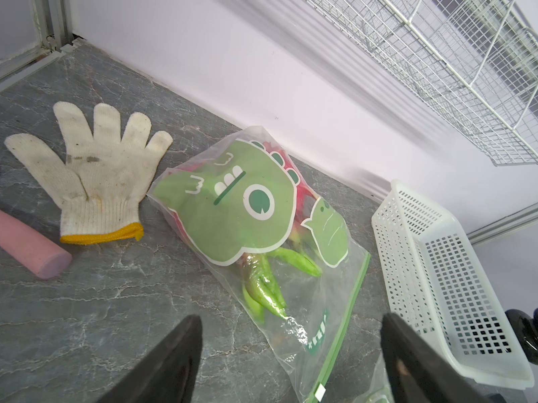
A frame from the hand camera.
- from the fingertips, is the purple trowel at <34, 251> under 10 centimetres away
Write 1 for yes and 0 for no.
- 0
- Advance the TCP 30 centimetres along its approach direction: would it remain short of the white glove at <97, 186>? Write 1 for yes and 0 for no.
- 0
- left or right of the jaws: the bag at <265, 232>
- left
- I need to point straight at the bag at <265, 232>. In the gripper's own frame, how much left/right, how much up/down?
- 1.0 inches left / 2.8 inches down
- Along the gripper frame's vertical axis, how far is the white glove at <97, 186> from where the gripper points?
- 1.0 inches down
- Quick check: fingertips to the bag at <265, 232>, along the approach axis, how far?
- about 6.6 inches
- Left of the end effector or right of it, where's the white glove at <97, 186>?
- left
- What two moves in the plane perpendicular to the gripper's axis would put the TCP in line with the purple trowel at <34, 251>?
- 8.8 inches left / 1.6 inches down
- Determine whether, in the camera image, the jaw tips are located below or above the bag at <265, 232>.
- below
